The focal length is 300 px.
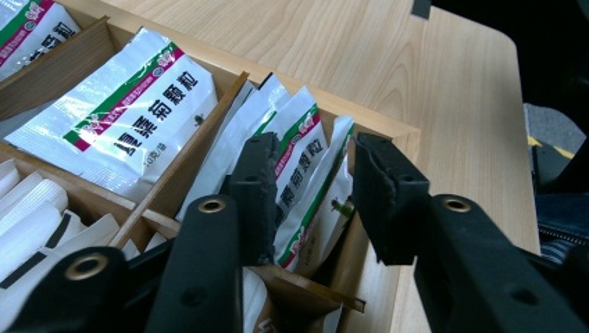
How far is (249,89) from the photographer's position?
0.127m

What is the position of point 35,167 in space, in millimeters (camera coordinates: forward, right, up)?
(91, -79, 0)

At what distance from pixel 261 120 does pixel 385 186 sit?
5.7 cm

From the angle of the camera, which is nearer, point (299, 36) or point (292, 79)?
point (292, 79)

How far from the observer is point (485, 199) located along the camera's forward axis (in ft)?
0.696

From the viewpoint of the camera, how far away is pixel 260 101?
11.6 cm

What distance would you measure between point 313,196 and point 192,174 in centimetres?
4.3

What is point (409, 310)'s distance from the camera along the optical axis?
0.161 metres

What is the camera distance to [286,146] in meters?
0.117

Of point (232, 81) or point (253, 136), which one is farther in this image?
point (232, 81)

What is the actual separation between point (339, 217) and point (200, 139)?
0.064 m

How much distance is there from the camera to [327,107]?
126 mm

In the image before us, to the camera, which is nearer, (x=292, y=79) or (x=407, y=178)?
(x=407, y=178)

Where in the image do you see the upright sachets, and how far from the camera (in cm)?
[310, 136], 12.4 cm

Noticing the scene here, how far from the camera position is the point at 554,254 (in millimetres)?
236

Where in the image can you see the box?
(347, 110)

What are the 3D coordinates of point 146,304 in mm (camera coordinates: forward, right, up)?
(60, -30, -28)

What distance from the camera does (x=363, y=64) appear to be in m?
0.272

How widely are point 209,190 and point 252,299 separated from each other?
0.035 meters
